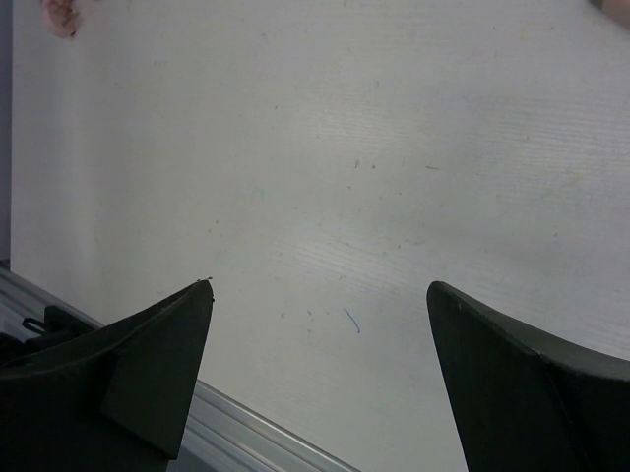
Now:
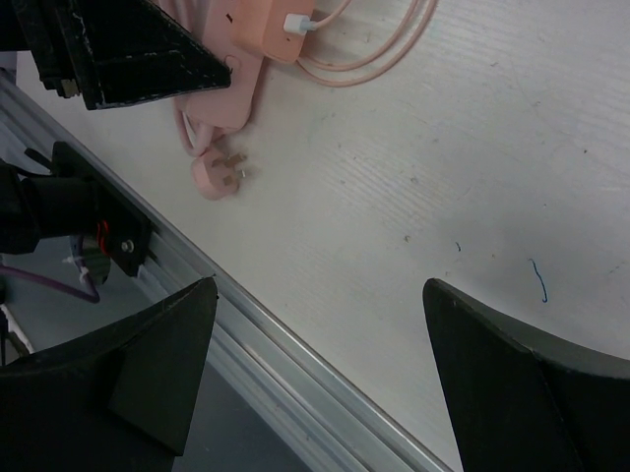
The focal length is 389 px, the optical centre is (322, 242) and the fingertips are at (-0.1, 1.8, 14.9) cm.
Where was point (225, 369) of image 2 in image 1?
[198, 449]
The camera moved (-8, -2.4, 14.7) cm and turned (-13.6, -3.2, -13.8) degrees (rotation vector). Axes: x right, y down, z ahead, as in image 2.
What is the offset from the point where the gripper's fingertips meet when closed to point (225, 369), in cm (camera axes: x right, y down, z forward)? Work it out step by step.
Match in image 1: (198, 449)
Lens distortion: small
With the camera's turn undone = (198, 449) rotated by (13.6, 3.2, 13.8) degrees = (200, 312)
Disparity in y = 312 − 369 = -57 px
Pixels from centre = 312 − 242 = 70 px
Depth = (focal length × move down − pixels from centre × move ahead) / disparity = (389 × (-2.4) − 70 × 14.7) / (-57) = (-933.6 − 1029) / (-57) = -1962.6 / (-57) = 34.4 cm
Right of the camera = (x − centre x) × depth / focal length = (225 − 322) × 34.4 / 389 = -8.6 cm
Down from the camera = (y − centre y) × depth / focal length = (369 − 242) × 34.4 / 389 = 11.2 cm
From the fingertips = (right, down, depth) − fingertips = (-8.6, 11.2, 34.4) − (-0.1, 1.8, 14.9) = (-8.5, 9.4, 19.5) cm
Between the fingers? no
